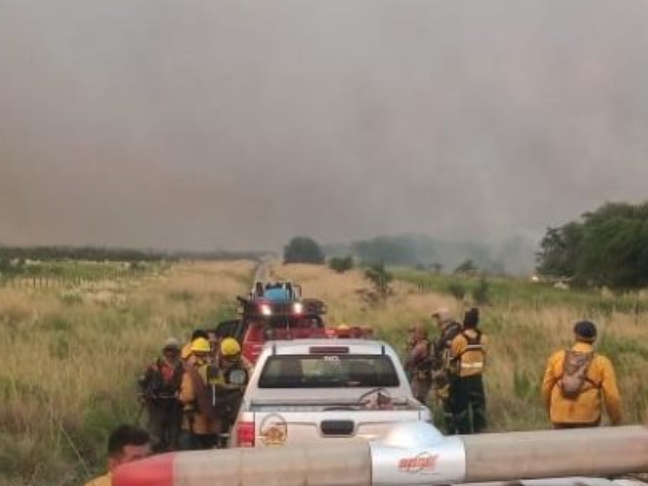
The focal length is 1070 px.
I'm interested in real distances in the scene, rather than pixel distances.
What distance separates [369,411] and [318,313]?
8.66 meters

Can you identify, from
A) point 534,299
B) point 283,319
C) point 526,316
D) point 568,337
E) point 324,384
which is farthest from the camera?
point 534,299

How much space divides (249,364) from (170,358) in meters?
1.46

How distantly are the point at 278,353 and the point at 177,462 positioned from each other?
6.85 metres

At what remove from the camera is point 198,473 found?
2637 millimetres

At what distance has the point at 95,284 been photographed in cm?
6155

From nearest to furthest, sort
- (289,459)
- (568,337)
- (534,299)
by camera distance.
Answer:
(289,459)
(568,337)
(534,299)

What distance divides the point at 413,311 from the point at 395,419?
26.0 metres

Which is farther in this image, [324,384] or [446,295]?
[446,295]

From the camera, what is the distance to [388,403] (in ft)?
28.0

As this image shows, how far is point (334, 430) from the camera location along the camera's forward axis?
7.53m

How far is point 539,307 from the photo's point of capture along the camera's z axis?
32671 mm

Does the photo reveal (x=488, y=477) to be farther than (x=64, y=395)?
No

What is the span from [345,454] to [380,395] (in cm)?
620

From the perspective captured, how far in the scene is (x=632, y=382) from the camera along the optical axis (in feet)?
46.1

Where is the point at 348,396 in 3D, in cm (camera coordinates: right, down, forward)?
(22, 134, 928)

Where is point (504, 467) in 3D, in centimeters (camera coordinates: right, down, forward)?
(45, 57, 266)

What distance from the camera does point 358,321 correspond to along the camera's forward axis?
30.5 metres

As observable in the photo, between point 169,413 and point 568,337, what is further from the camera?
point 568,337

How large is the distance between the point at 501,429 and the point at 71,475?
525cm

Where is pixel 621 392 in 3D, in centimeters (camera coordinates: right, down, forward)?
(387, 194, 1374)

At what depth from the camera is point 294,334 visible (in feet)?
48.3

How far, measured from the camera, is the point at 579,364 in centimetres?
871
